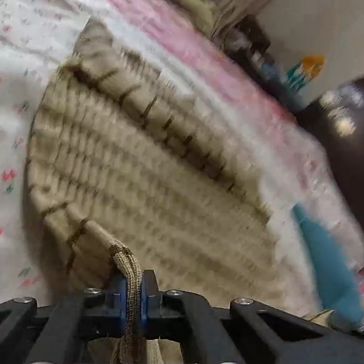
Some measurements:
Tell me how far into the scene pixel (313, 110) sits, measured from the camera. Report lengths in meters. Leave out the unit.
1.72
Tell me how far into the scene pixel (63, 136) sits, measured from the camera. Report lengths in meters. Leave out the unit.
0.24
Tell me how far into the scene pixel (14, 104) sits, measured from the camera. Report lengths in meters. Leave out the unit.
0.23
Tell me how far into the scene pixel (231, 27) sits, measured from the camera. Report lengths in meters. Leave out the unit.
2.10
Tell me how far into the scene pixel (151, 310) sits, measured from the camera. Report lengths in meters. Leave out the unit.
0.10
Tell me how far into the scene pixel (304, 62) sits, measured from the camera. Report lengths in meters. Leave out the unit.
1.99
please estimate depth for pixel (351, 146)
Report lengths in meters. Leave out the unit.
1.46
